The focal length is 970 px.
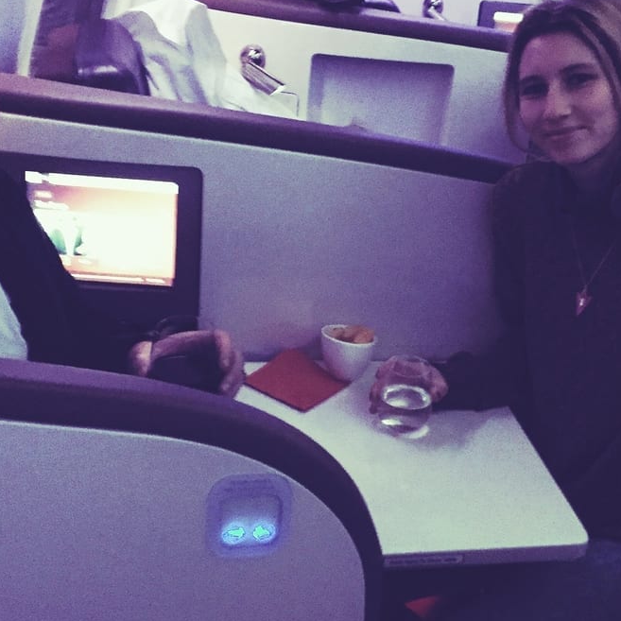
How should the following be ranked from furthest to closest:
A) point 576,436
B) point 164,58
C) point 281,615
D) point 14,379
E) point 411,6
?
point 411,6
point 164,58
point 576,436
point 281,615
point 14,379

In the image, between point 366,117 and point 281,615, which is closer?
point 281,615

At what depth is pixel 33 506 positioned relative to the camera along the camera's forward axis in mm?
906

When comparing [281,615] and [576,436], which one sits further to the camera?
[576,436]

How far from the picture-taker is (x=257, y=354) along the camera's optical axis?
175cm

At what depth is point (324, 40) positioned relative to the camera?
2.57m

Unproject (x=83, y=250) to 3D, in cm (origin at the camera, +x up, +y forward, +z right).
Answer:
(10, 158, -37)

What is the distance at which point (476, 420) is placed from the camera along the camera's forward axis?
1557 millimetres

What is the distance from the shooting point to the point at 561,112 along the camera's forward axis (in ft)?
5.16

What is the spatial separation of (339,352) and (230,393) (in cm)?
22

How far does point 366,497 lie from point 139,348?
0.44m

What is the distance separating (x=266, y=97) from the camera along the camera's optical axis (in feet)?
7.81

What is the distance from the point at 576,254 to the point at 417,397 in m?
0.35

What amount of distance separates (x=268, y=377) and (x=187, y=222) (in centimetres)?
29

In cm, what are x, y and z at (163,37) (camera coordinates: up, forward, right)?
(60, 211, -32)

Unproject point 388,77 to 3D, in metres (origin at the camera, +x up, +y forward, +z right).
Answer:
(0.63, 2.60, 0.21)

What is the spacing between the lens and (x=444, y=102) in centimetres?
252

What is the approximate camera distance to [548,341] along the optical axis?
1.57m

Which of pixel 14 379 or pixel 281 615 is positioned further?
pixel 281 615

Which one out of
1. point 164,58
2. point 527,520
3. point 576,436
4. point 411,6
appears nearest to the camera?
point 527,520

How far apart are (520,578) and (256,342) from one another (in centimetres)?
62

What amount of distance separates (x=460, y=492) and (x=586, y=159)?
0.60m

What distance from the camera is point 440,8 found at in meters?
3.24
